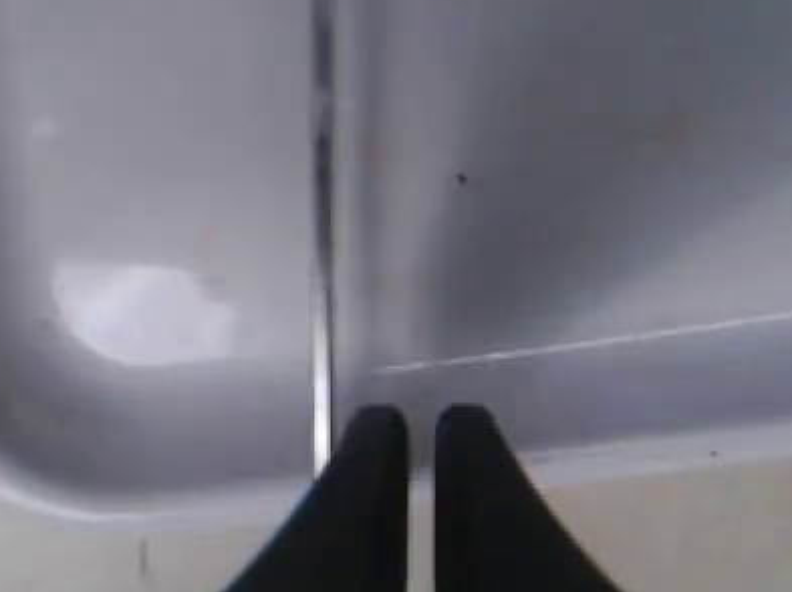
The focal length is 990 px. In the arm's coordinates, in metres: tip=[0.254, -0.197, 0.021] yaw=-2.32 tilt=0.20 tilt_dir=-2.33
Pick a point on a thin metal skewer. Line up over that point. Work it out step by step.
Thin metal skewer: at (327, 347)
Spot straight below the gripper: (398, 392)
Offset right in the image ≈ -0.010 m
Offset up in the image ≈ 0.007 m
Image right, in the arm's axes = (cos(yaw), sin(yaw)) = (cos(-2.32), sin(-2.32)) = (-0.681, -0.732)
Image up, in the arm's axes = (-sin(yaw), cos(yaw)) = (0.732, -0.681)
Move = offset right × image right + offset up × image up = -0.010 × (-0.681, -0.732) + 0.007 × (0.732, -0.681) = (0.012, 0.003) m
New position = tip + move = (0.254, -0.197) + (0.012, 0.003) = (0.266, -0.194) m
Distance to move = √(0.012² + 0.003²) = 0.012 m
Lined up before moving (within 0.02 m)? 0.012 < 0.02, so yes
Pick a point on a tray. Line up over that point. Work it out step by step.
Tray: at (698, 188)
Spot straight below the gripper: (398, 392)
Offset right in the image ≈ 0.042 m
Offset up in the image ≈ 0.027 m
Image right, in the arm's axes = (cos(yaw), sin(yaw)) = (cos(-2.32), sin(-2.32)) = (-0.681, -0.732)
Image up, in the arm's axes = (-sin(yaw), cos(yaw)) = (0.732, -0.681)
Move = offset right × image right + offset up × image up = 0.042 × (-0.681, -0.732) + 0.027 × (0.732, -0.681) = (-0.009, -0.049) m
New position = tip + move = (0.254, -0.197) + (-0.009, -0.049) = (0.245, -0.246) m
Distance to move = √((-0.009)² + (-0.049)²) = 0.050 m
Lined up before moving (within 0.02 m)? 0.050 ≥ 0.02, so no
